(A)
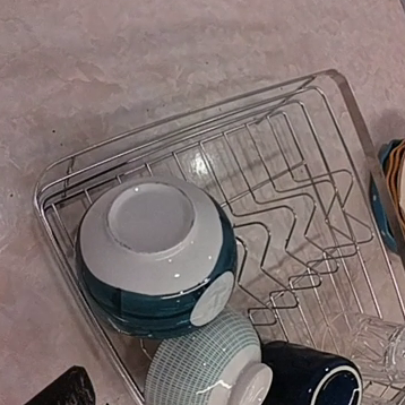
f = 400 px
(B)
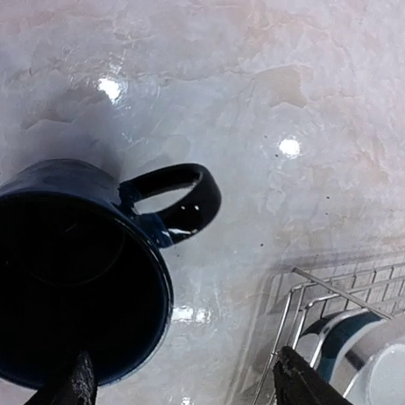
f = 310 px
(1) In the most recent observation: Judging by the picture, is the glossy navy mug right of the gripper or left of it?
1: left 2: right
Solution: 1: left
